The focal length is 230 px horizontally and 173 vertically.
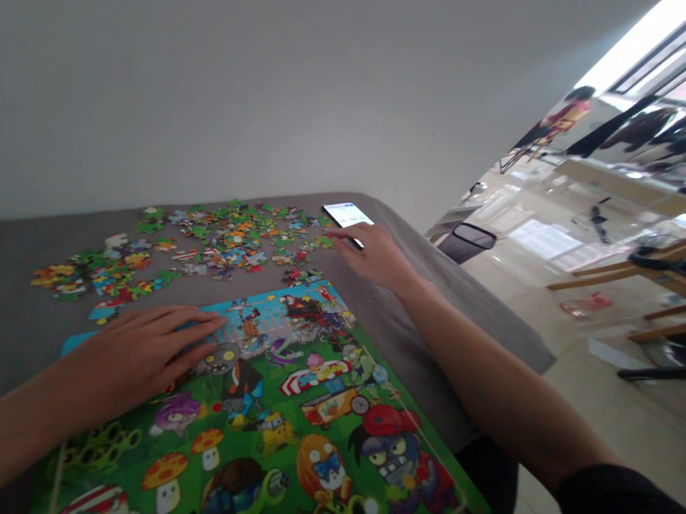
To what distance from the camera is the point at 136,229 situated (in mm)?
290

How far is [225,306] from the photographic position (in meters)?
0.259

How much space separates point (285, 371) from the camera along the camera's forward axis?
229 millimetres

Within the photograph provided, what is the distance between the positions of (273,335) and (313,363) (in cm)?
5.9

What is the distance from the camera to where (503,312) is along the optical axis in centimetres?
37.5

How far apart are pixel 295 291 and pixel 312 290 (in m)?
0.024

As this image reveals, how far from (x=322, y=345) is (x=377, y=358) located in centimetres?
6.5

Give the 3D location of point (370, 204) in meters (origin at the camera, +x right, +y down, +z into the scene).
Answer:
(0.056, -0.155, 0.516)

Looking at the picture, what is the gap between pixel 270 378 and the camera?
220mm

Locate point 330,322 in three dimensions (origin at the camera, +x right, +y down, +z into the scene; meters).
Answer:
(-0.017, 0.110, 0.288)

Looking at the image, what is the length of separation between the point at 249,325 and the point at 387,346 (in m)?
0.169

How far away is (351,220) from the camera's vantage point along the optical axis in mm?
445

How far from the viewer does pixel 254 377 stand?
0.216 meters

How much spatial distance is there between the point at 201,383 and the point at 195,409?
0.084ft

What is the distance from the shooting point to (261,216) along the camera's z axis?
395 millimetres

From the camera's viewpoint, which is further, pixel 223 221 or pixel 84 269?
pixel 223 221

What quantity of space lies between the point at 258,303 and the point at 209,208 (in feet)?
0.804

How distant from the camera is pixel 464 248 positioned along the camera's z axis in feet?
4.283

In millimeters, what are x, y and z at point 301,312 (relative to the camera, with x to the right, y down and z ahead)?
(-53, 94, 287)

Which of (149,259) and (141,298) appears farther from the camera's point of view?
(149,259)
